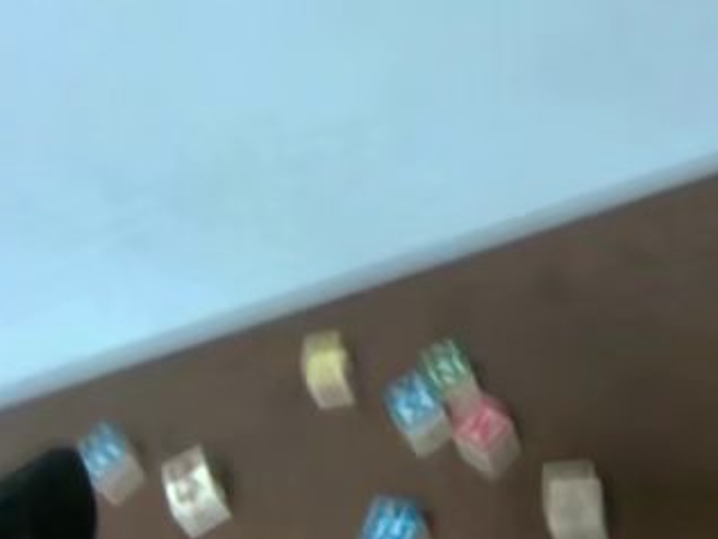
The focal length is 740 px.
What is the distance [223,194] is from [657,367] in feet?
1.201

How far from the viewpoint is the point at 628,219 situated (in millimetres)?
636

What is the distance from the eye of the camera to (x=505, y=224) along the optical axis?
660 millimetres

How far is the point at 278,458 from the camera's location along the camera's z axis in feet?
1.838

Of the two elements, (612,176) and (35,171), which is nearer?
(35,171)

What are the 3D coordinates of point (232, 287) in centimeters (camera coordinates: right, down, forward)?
(-11.0, 1.5, 67.7)

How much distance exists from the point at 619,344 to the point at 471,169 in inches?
7.65

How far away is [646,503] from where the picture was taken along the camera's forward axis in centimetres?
43.3

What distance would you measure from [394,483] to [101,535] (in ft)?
0.714

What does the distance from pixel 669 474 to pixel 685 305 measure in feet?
0.493

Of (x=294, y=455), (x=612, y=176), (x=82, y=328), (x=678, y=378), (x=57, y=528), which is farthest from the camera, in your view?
(x=82, y=328)

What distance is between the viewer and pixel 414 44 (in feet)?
1.831

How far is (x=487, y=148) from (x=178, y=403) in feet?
1.097

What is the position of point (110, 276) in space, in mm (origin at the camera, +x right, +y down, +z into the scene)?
(-210, 5, 661)

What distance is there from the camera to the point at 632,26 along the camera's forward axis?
0.559m

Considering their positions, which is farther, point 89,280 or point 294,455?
point 89,280

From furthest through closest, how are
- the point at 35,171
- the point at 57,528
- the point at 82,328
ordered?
the point at 82,328 > the point at 35,171 > the point at 57,528

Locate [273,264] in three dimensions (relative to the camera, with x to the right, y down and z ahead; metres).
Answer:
(-0.073, -0.005, 0.667)

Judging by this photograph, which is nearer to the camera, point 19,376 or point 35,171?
point 35,171

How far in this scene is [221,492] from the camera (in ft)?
1.760

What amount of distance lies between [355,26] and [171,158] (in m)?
0.180

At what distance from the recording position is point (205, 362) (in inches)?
26.46

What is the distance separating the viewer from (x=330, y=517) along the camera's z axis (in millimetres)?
504
